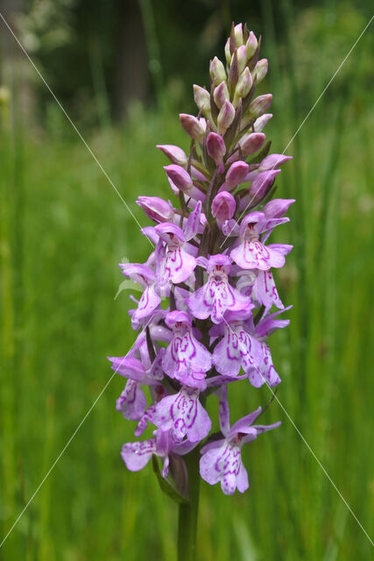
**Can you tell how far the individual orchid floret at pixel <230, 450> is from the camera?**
16.3 cm

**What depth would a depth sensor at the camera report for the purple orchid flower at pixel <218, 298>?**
15.4 cm

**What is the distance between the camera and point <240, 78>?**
16.7 cm

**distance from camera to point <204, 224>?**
16.5 cm

